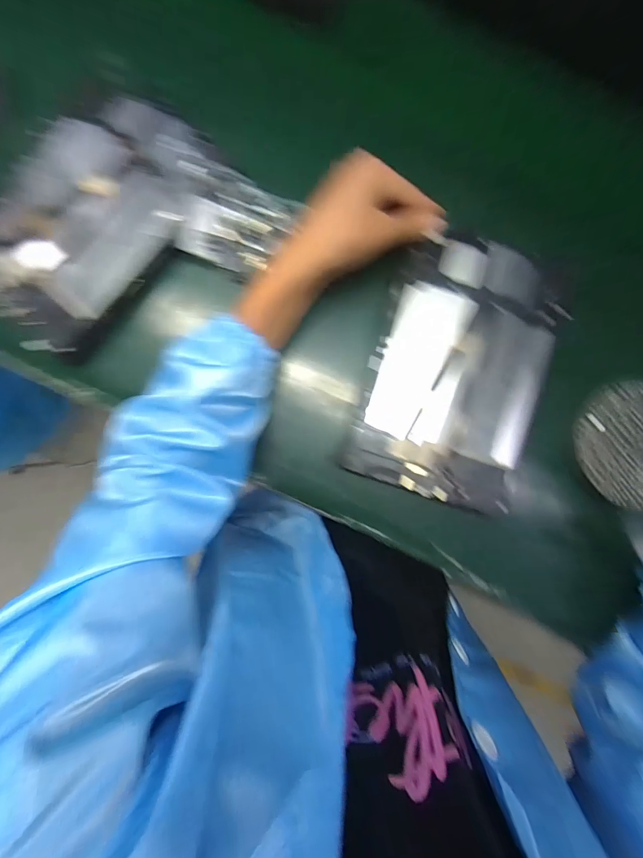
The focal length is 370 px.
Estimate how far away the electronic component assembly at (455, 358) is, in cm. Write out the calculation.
Edge pixels: (500, 244), (417, 494)
Physical size: about 23.9 cm
Apparent size = sqrt((500 - 417)^2 + (494 - 244)^2) = 263 px
Distance from the camera = focal length * physical size / apparent size = 370 * 23.9 / 263 = 33.6 cm
